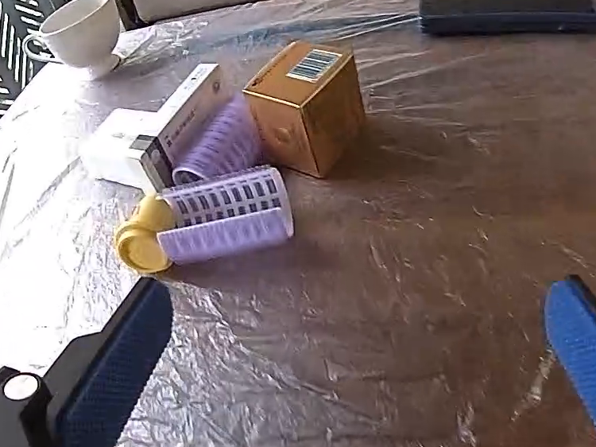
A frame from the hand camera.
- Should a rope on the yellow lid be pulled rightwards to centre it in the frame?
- Yes
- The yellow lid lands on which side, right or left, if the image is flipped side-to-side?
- Right
